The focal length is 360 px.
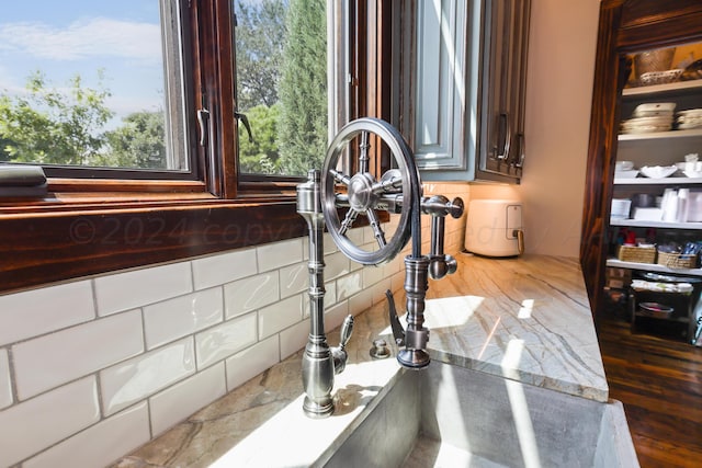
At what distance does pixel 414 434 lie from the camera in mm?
862

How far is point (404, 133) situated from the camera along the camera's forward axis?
1174 mm

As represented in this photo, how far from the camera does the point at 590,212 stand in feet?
6.53

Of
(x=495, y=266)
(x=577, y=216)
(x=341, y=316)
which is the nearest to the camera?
(x=341, y=316)

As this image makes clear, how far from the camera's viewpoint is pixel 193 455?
499 millimetres

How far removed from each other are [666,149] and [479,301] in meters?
2.30

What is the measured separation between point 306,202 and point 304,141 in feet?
1.31

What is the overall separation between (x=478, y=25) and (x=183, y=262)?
3.56 feet

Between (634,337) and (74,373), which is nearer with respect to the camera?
(74,373)

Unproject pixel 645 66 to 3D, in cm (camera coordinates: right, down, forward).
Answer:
(185, -105, 224)

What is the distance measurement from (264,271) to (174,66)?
0.40 m

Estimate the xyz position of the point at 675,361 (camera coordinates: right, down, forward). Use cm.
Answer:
(184, 72, 202)

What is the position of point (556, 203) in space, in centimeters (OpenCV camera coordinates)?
(120, -18, 209)

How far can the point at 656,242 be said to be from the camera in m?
2.44

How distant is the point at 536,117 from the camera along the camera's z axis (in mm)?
2072

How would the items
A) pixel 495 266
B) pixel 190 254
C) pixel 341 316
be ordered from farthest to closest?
pixel 495 266 > pixel 341 316 > pixel 190 254

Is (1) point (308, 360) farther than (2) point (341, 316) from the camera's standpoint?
No

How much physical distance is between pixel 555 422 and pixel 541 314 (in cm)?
40

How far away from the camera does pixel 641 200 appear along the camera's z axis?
95.0 inches

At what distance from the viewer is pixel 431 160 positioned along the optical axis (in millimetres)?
1187

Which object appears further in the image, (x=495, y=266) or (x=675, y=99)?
(x=675, y=99)

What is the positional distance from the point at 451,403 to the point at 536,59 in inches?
79.1

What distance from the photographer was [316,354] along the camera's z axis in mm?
576
